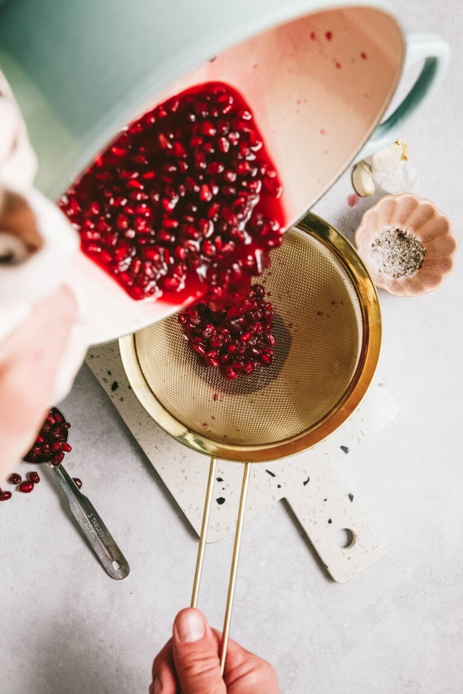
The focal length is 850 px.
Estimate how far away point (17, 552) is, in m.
0.68
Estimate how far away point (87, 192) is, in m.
0.51
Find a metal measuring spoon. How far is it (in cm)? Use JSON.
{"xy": [90, 521], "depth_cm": 67.0}
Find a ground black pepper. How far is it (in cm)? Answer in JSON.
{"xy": [397, 252], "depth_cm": 67.5}
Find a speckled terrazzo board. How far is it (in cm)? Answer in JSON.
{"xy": [266, 478], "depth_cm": 66.9}
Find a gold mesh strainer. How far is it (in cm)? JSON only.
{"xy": [279, 391], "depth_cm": 65.3}
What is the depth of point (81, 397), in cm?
67.9
